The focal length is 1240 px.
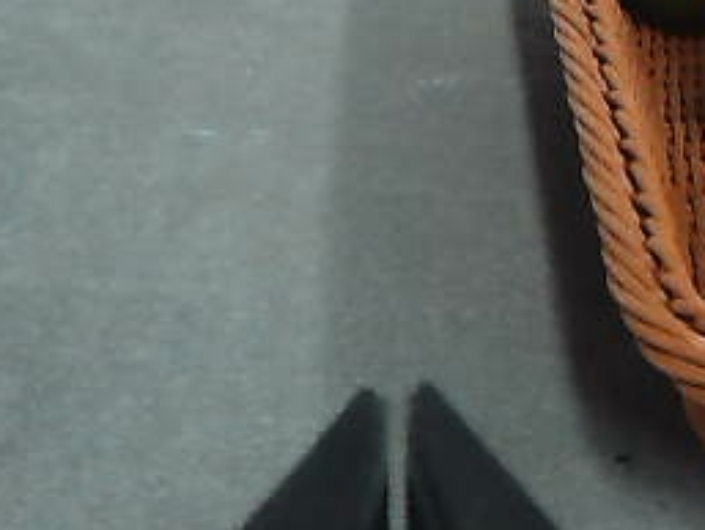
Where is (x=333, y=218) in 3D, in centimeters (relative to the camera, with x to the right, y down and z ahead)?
(-0.5, -1.3, 34.3)

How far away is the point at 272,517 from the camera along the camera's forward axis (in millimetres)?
98

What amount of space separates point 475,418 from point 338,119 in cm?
12.8

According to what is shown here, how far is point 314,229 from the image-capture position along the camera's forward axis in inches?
13.37

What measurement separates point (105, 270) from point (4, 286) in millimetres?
25

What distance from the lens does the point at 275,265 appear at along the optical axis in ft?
1.075

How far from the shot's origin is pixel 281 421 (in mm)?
285

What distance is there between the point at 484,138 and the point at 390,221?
5.2 cm

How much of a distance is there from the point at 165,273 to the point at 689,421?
13.4cm

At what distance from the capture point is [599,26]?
0.309 m

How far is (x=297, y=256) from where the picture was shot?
0.330m

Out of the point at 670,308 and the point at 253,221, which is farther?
the point at 253,221

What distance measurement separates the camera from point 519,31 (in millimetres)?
430

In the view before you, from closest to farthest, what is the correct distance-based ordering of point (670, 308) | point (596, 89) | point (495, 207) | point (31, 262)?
point (670, 308) → point (596, 89) → point (31, 262) → point (495, 207)

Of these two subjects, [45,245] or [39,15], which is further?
[39,15]

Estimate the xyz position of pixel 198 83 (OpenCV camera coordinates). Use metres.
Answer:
(-0.049, -0.058, 0.396)

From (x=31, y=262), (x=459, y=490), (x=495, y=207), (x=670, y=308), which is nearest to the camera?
(x=459, y=490)

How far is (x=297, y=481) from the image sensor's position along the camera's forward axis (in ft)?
0.340

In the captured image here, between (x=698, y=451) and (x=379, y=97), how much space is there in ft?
0.528

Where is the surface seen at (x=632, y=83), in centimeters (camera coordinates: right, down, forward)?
(6.7, -4.3, 29.1)

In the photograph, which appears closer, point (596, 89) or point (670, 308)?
point (670, 308)

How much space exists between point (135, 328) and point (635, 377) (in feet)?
0.395

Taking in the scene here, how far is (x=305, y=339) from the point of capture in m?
0.305
